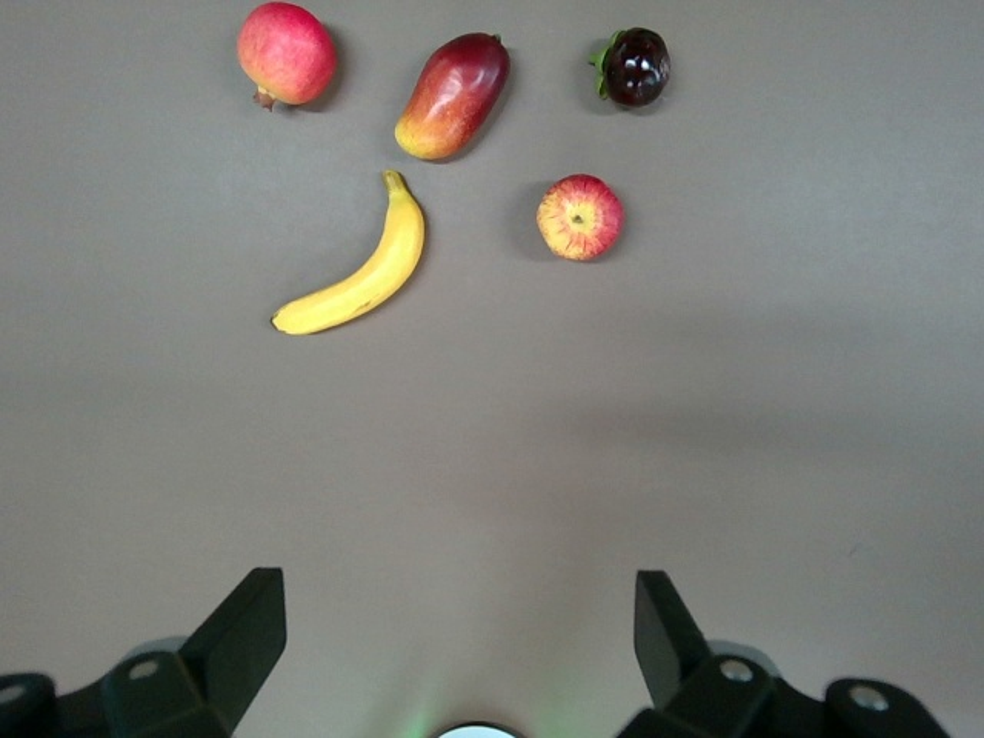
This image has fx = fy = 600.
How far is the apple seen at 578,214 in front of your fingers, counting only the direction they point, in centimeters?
About 36.4 cm.
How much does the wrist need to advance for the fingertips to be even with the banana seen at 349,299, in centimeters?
About 41.0 cm.
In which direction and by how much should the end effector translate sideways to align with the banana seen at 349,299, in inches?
Left by 5.1 in.
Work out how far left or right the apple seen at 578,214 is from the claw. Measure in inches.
Right by 3.1 in.
